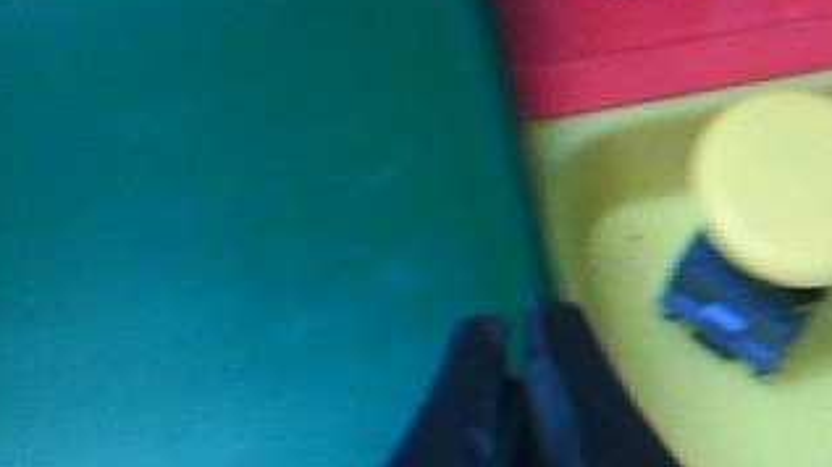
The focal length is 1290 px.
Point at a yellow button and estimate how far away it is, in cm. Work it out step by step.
Pixel: (793, 171)
Opposite edges: (765, 92), (829, 283)
Span in the image = sqrt((829 - 765)^2 + (283 - 92)^2) = 201 px
Real span ≈ 3.7 cm
Distance from the camera = focal length * real span / span in the image = 1290 * 3.7 / 201 = 23.7 cm
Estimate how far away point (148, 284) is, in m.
0.237
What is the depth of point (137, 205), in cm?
24.3
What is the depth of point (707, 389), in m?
0.294
